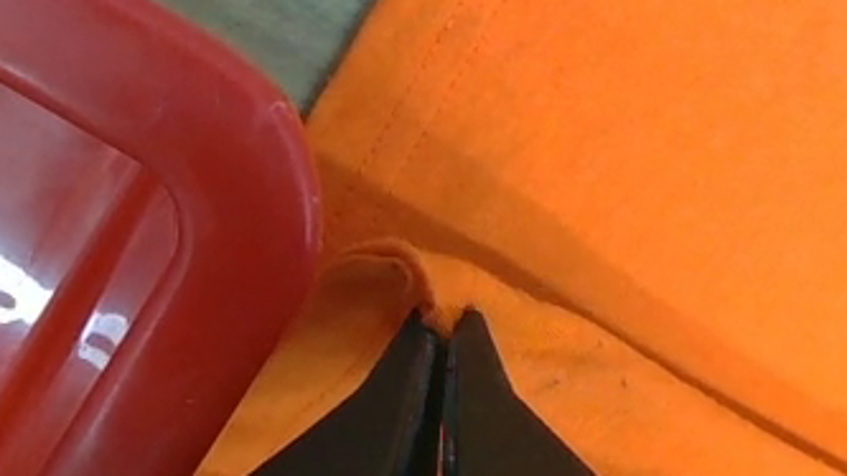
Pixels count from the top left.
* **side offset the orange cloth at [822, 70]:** right by 2.9 in
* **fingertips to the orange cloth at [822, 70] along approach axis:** 2.6 in
